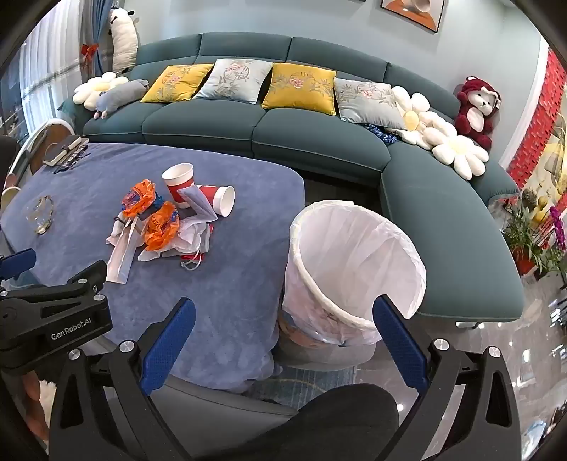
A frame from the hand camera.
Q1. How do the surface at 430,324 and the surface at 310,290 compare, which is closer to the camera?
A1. the surface at 310,290

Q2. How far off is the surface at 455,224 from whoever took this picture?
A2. 672 millimeters

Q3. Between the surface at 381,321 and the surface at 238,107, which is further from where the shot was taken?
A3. the surface at 238,107

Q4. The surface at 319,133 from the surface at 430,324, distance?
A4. 1085 millimeters

